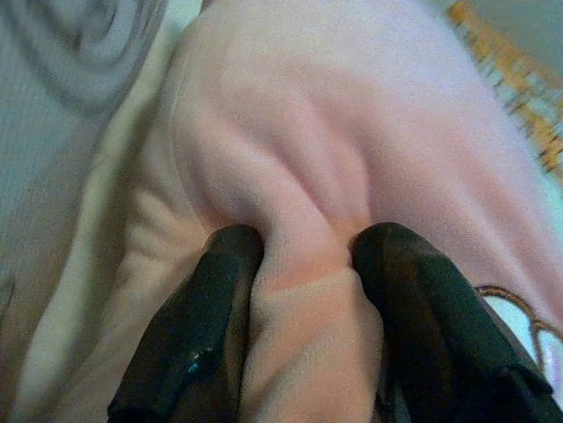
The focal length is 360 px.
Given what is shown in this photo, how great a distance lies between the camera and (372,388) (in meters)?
0.07

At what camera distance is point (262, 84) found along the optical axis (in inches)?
4.30

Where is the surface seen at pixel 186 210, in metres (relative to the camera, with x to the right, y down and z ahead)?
(-0.029, -0.001, 0.108)

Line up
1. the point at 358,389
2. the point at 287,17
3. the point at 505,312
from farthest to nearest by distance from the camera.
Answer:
the point at 287,17 > the point at 505,312 > the point at 358,389

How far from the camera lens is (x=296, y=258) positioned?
0.09 m

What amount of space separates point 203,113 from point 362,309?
0.07 metres

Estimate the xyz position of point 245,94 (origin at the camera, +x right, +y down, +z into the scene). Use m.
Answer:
(-0.011, -0.036, 0.109)

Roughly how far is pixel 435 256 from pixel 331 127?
1.91 inches

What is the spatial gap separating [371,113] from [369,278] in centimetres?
5.0

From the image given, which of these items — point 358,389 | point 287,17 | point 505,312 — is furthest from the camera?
point 287,17

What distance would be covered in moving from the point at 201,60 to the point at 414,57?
0.07 metres

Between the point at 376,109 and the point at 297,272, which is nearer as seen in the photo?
the point at 297,272

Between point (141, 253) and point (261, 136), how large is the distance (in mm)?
51

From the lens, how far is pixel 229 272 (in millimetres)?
73

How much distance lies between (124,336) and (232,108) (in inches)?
2.81

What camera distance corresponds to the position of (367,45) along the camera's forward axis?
119 millimetres

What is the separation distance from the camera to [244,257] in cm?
8.2

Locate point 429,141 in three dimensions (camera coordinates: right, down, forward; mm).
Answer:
(45, -21, 107)

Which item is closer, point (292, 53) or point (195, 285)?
point (195, 285)

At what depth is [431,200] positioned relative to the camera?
10.1cm

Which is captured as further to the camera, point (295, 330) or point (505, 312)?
point (505, 312)

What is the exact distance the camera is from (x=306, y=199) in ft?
0.32

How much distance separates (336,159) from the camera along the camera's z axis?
0.10 meters
